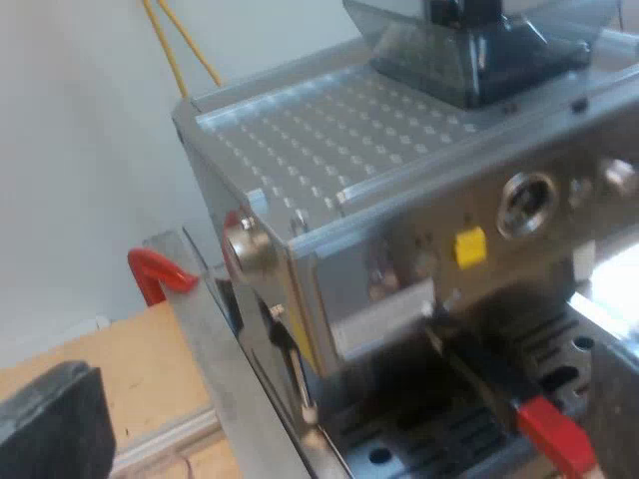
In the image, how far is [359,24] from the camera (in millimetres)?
487

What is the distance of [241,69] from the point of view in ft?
3.22

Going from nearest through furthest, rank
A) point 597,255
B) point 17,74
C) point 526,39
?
point 526,39 → point 597,255 → point 17,74

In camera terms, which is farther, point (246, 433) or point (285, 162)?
point (246, 433)

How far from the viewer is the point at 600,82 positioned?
393 millimetres

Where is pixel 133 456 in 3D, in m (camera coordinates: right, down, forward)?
(-0.191, 0.198, 0.599)

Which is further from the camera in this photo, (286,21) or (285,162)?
(286,21)

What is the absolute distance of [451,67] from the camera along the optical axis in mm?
394

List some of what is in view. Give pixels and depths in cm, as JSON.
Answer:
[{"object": "steel espresso machine", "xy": [329, 140], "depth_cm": 40.8}]

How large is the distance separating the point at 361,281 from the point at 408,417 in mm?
241

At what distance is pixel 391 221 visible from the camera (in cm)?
32.9

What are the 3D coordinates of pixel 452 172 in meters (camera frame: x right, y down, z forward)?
(0.070, -0.047, 0.341)

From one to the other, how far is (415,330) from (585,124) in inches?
6.28

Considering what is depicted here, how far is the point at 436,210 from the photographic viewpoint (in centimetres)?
33.9

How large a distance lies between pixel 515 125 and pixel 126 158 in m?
0.74

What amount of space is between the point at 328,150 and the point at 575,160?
0.15 meters

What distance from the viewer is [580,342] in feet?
1.87

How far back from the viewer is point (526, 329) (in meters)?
0.60
